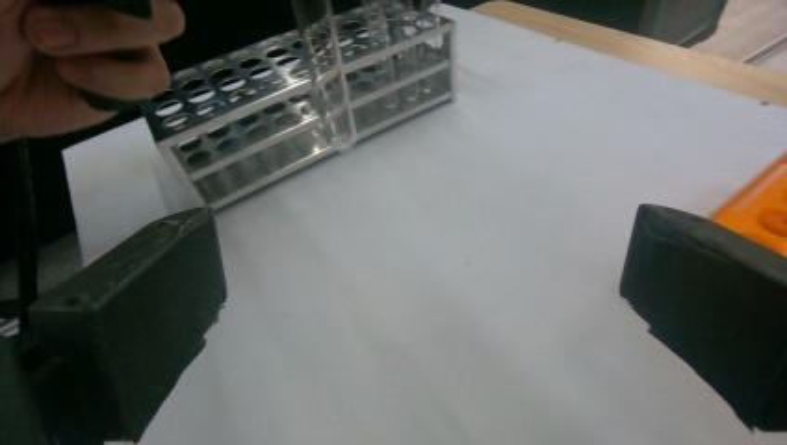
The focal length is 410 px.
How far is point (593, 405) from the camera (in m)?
0.184
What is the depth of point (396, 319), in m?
0.227
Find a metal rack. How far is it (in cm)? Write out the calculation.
Position in the image: (231, 136)
Endpoints: (164, 156), (450, 22)
Size in the image = sqrt((450 - 164)**2 + (156 - 22)**2) = 316 px
Actual size ~ 23.9 cm
Distance from the camera = focal length * actual size / size in the image = 410 * 23.9 / 316 = 31.0 cm
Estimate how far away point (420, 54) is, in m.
0.347
